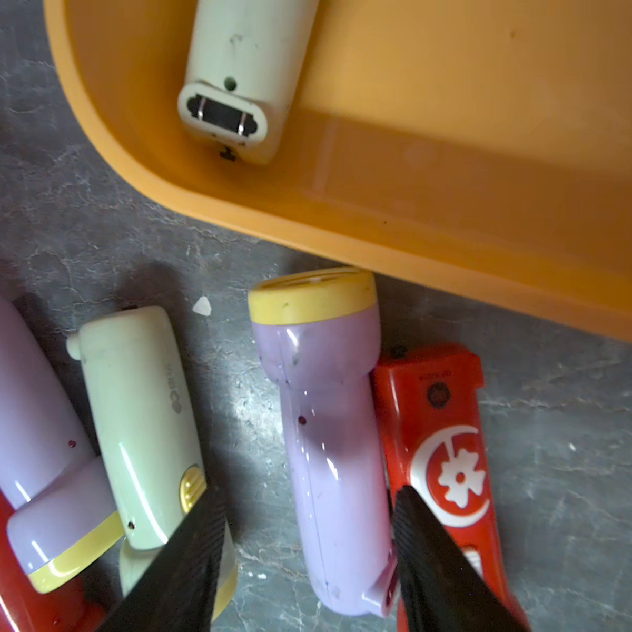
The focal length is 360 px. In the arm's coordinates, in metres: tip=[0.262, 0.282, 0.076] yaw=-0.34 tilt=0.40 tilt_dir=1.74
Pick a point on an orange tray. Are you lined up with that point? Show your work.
Orange tray: pixel (561, 161)
Where the gripper would land: (322, 457)
Offset right in the image ≈ 0.080 m
Offset up in the image ≈ 0.096 m
Image right, in the arm's axes = (cos(yaw), sin(yaw)) = (cos(-0.34), sin(-0.34)) = (0.943, -0.333)
Image up, in the arm's axes = (-sin(yaw), cos(yaw)) = (0.333, 0.943)
Move = offset right * image right + offset up * image up = 0.080 * (0.943, -0.333) + 0.096 * (0.333, 0.943) = (0.107, 0.064) m
New position = tip + move = (0.262, 0.282) + (0.107, 0.064) = (0.369, 0.346) m
Distance to move = sqrt(0.107^2 + 0.064^2) = 0.125 m
Lined up (within 0.02 m)? 0.125 >= 0.02, so no
